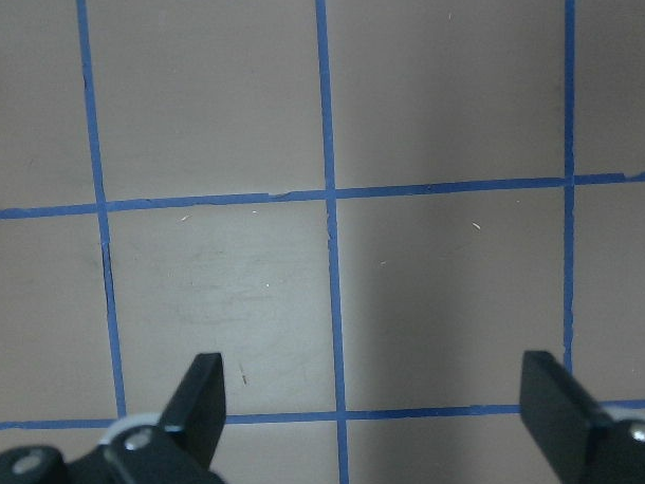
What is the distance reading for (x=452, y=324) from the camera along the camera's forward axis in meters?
0.514

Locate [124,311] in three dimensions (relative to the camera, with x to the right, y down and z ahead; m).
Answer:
(-0.212, 0.074, 0.536)

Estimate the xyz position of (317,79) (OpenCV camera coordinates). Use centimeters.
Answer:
(-0.5, -16.2, 49.4)

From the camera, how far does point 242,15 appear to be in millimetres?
492

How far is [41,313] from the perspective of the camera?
1.778 ft

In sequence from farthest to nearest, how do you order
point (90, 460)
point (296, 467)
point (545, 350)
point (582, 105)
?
point (296, 467) > point (545, 350) > point (582, 105) > point (90, 460)

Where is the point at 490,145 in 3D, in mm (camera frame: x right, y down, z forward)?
(168, -97, 490)

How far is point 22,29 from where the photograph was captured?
1.666ft

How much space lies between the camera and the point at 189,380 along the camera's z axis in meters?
0.126

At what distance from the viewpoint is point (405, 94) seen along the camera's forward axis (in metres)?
0.490

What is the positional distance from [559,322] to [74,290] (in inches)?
20.23

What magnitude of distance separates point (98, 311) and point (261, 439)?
0.224m

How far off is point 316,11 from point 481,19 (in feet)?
0.530

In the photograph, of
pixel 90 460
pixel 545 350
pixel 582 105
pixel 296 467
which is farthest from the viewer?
pixel 296 467

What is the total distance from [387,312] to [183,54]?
0.335m

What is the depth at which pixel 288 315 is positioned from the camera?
1.722ft

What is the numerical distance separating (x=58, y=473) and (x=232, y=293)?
0.433 metres

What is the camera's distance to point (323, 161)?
1.652ft

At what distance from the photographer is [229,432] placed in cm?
54.4

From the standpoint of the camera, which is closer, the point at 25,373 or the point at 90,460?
the point at 90,460

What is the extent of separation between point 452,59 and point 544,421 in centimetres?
42.9

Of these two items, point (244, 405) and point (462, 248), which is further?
point (244, 405)
